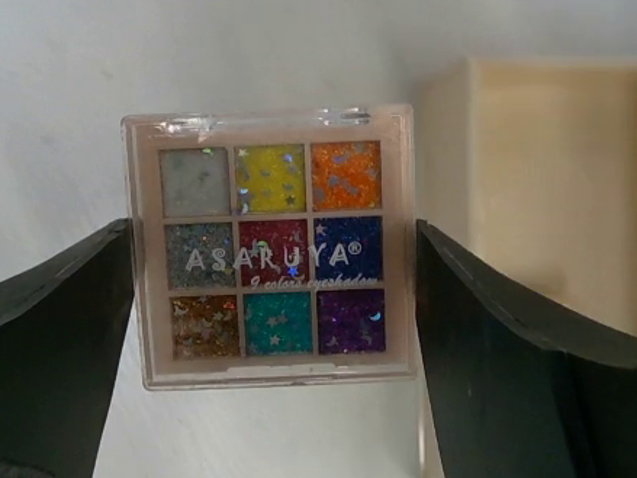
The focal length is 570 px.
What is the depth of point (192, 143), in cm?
14.0
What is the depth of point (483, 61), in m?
0.303
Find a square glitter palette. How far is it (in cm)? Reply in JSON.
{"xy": [274, 221], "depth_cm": 13.9}
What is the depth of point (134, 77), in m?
0.290
